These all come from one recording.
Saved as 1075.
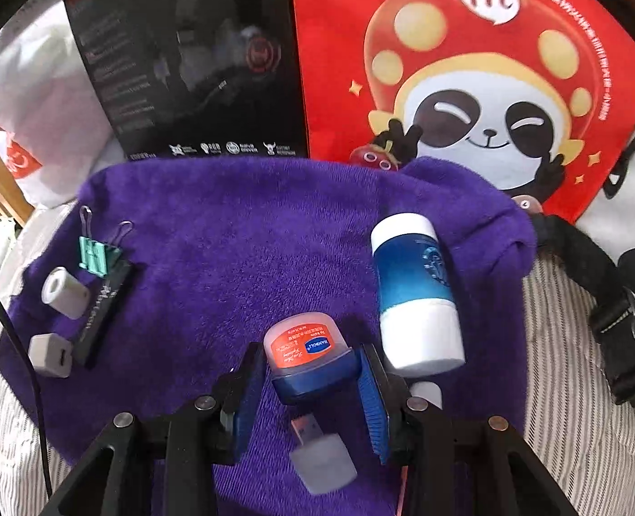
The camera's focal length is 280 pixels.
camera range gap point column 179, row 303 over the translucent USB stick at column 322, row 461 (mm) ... 65
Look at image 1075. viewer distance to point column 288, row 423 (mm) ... 112
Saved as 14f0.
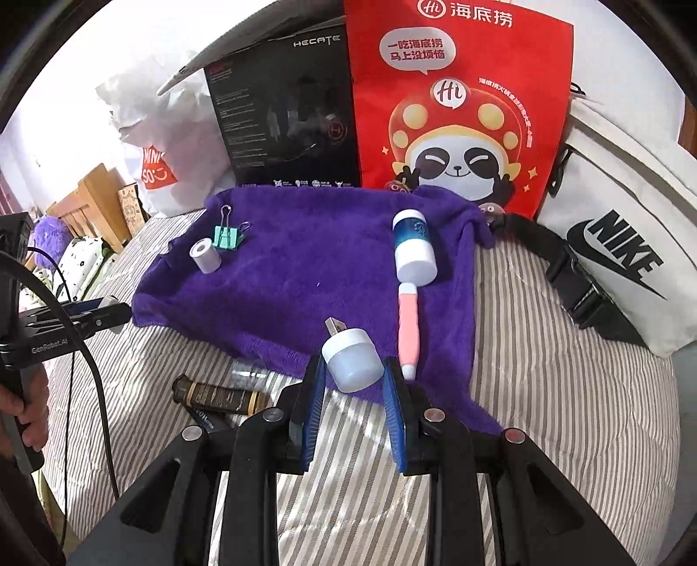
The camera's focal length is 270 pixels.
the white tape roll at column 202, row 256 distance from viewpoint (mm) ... 264
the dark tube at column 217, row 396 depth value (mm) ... 182
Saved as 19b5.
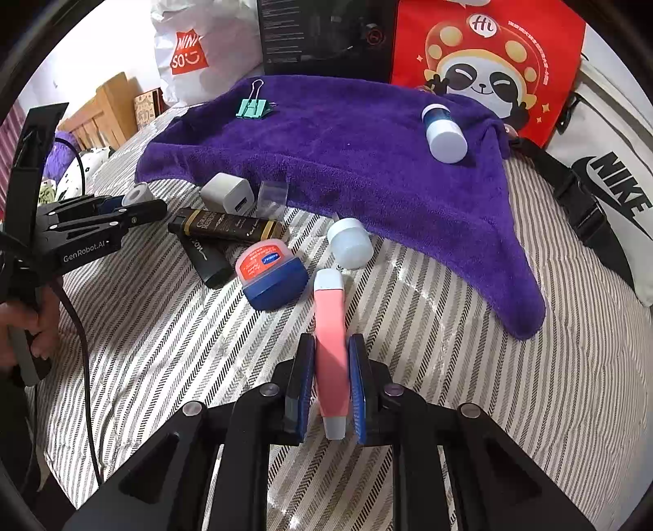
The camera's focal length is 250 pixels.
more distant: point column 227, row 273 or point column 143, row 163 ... point column 143, row 163
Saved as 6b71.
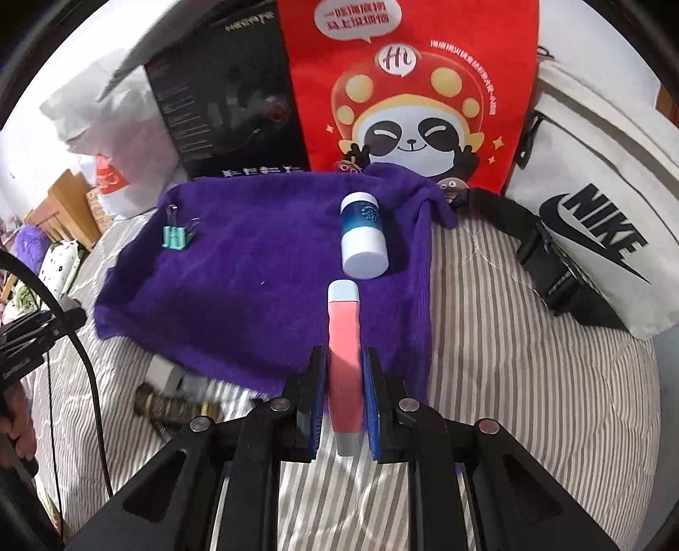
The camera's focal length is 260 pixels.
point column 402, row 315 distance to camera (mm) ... 191
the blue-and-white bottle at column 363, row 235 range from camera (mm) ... 198
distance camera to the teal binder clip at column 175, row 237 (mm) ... 262
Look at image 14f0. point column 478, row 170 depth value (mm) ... 251
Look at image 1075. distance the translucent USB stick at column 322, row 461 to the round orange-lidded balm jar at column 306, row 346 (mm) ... 48
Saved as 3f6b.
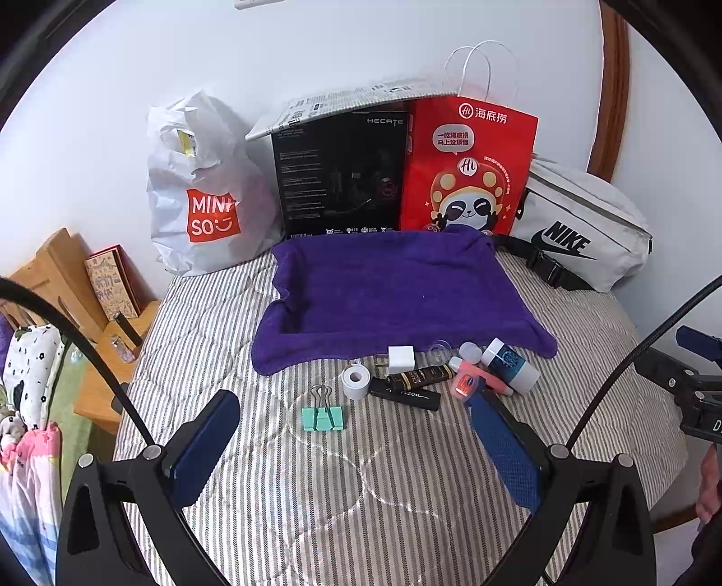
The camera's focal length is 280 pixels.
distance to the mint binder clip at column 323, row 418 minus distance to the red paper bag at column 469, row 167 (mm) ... -122
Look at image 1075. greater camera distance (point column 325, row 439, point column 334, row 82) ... point column 334, row 82
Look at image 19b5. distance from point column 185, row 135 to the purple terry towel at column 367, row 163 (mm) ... 212
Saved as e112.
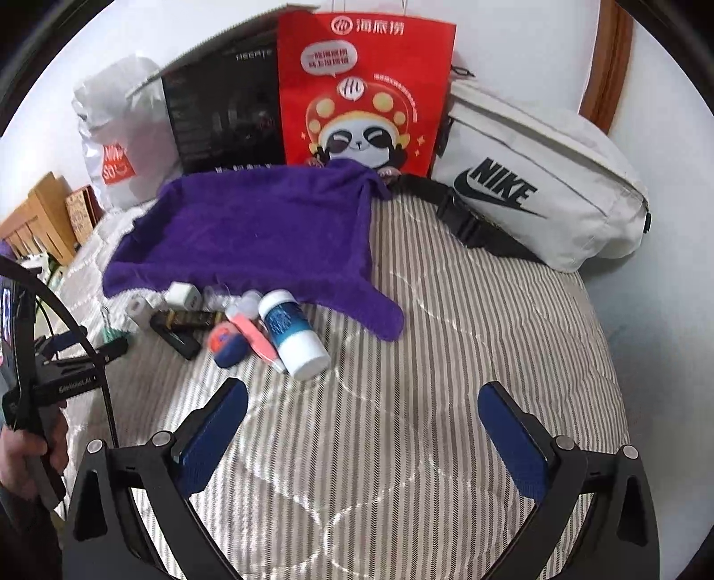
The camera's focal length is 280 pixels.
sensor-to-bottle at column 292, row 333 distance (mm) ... 214
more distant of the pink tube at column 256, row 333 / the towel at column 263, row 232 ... towel
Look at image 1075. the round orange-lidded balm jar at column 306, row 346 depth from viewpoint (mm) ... 106
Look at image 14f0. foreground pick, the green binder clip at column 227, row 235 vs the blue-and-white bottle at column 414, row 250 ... blue-and-white bottle
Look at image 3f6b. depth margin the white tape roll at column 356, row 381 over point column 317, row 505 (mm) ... 77
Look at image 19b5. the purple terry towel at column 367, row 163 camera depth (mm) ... 197
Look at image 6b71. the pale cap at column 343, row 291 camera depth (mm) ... 137
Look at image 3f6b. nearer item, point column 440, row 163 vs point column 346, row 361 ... point column 346, row 361
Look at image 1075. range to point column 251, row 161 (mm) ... 170
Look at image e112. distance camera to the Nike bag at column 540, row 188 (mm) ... 269
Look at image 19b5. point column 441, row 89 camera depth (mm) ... 225
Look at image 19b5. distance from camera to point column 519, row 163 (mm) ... 224
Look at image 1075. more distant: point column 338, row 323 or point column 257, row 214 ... point column 257, row 214
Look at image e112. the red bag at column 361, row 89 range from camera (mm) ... 288
